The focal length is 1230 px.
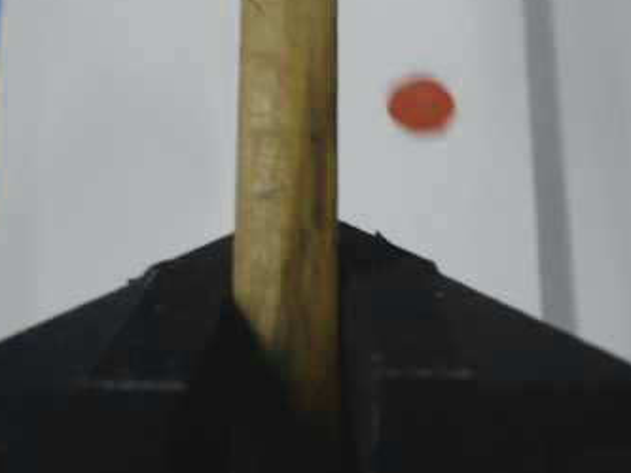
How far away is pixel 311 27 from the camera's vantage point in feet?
0.426

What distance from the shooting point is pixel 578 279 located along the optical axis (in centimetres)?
33.2

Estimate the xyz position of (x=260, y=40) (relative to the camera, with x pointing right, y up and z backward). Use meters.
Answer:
(-0.006, 0.021, -0.130)

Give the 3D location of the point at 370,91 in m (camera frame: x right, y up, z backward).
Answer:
(0.015, 0.039, -0.328)

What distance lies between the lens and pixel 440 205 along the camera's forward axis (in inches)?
12.53

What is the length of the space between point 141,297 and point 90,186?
219 millimetres

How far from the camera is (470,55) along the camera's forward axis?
335 mm

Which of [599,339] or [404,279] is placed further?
[599,339]

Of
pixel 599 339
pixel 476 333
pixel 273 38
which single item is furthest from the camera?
pixel 599 339

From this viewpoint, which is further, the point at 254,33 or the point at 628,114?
the point at 628,114

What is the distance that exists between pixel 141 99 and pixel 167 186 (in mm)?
27

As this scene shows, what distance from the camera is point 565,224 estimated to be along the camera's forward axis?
337 mm

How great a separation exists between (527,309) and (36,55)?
15.1 cm

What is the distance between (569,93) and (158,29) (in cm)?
11.8

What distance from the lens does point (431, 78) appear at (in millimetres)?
331

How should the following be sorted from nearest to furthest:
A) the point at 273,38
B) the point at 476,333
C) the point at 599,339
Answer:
1. the point at 476,333
2. the point at 273,38
3. the point at 599,339

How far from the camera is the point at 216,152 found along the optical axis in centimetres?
33.6

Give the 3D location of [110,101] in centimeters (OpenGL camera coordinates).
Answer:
(-5.6, 3.7, -33.8)

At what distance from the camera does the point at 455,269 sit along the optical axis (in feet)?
1.024

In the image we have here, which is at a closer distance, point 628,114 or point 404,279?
point 404,279

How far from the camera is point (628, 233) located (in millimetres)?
338

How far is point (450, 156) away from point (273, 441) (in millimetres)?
207

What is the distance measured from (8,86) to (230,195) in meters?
0.069
